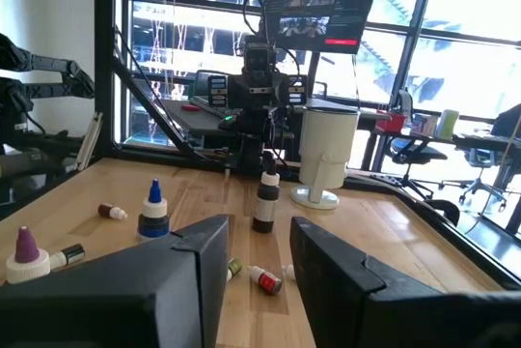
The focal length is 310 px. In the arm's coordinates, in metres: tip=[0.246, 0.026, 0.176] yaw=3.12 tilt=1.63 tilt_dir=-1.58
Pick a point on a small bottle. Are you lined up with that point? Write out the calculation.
Small bottle: at (262, 276)
Going straight down, the gripper lands: below the image
Gap right in the image ≈ 0.042 m
Gap up in the image ≈ 0.224 m
Image right, in the arm's axes = (cos(yaw), sin(yaw)) = (cos(3.12), sin(3.12)) = (-1.000, 0.022)
Image up, in the arm's axes = (-sin(yaw), cos(yaw)) = (-0.022, -1.000)
Move = gap right × image right + gap up × image up = 0.042 × (-1.000, 0.022) + 0.224 × (-0.022, -1.000) = (-0.047, -0.223) m
Target = tip + move = (0.246, 0.026) + (-0.047, -0.223) = (0.199, -0.197) m
Distance to move = √((-0.047)² + (-0.223)²) = 0.228 m
Lined up (within 0.02 m)? 0.228 ≥ 0.02, so no
